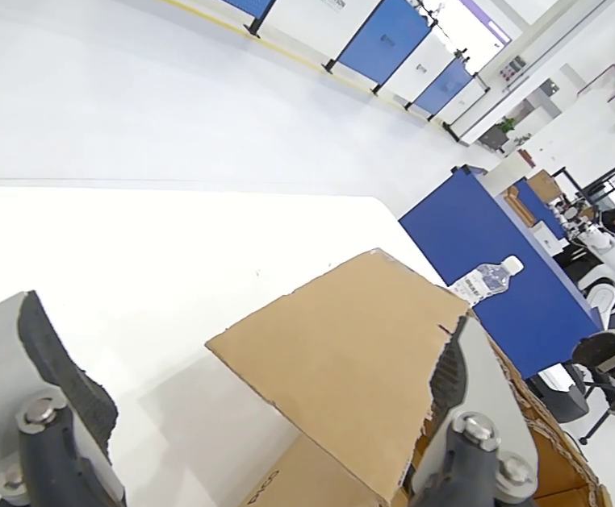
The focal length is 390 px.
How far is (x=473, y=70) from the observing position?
6628 mm

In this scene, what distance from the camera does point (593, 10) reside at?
5.337m

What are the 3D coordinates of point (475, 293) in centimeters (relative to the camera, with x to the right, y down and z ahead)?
(30.8, 7.5, 74.3)

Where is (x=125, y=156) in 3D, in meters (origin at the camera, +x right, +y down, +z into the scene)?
(-0.699, -0.377, 1.464)

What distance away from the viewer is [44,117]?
128.9 centimetres

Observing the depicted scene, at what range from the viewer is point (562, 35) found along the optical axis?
18.343ft

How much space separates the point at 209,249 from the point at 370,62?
16.821 ft

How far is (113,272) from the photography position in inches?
13.32

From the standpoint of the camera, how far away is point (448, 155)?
6.014 metres

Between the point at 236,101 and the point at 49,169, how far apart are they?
1.524 meters

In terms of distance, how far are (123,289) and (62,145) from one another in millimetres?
1216

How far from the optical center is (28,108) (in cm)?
126.0

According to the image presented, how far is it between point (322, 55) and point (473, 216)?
379.0cm

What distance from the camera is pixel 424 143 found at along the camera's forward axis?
5655mm

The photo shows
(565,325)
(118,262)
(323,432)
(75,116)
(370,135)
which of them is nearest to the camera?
(323,432)

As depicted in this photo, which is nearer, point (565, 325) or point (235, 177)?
point (565, 325)

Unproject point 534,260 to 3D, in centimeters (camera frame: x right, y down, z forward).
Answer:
(62.1, 2.2, 112.7)

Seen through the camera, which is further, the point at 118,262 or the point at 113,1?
the point at 113,1

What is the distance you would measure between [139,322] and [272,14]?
386.0cm

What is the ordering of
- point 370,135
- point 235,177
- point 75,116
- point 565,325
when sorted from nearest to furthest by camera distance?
point 565,325 < point 75,116 < point 235,177 < point 370,135

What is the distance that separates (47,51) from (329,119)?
241.2 centimetres

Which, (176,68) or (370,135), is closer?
(176,68)

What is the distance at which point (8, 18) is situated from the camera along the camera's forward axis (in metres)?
1.473
